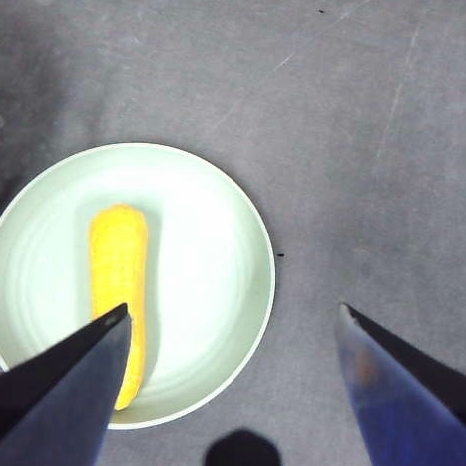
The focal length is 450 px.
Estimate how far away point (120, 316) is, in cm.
11.7
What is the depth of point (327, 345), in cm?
34.3
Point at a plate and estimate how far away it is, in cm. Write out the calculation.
Position in the image: (228, 260)
Endpoints: (5, 209), (255, 349)
Span in pixels = sqrt((255 - 5)^2 + (349 - 209)^2) = 287 px
Actual span: about 20.1 cm
Depth = focal length * actual span / span in pixels = 450 * 20.1 / 287 = 31.5 cm
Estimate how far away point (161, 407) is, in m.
0.30
